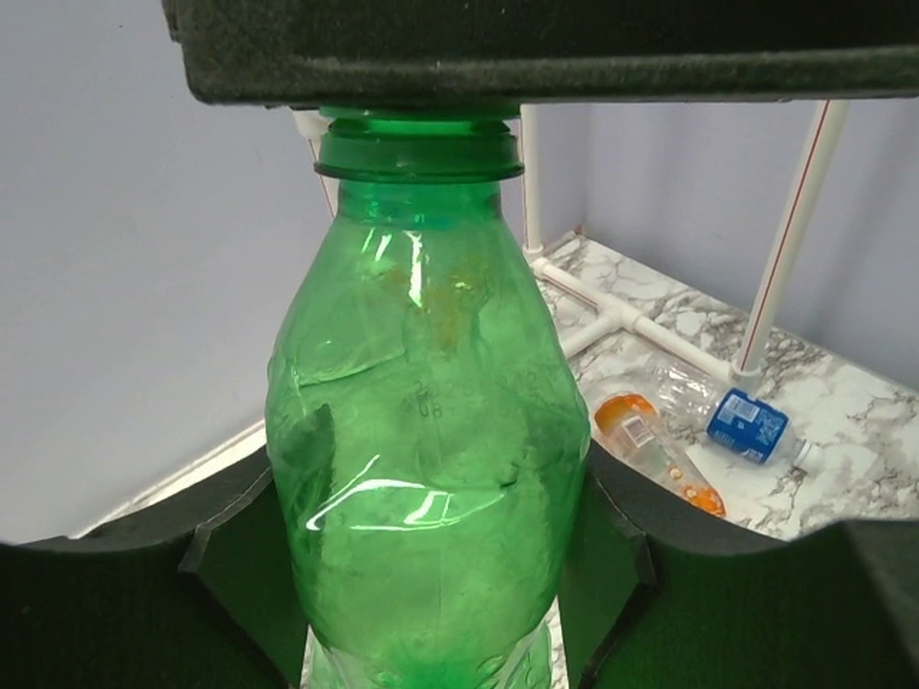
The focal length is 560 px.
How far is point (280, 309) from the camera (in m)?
0.71
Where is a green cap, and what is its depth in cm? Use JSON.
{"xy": [409, 147], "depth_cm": 7.8}
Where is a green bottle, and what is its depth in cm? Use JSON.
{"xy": [425, 415], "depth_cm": 8.3}
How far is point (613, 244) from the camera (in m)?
1.03
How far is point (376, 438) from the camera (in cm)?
8.4
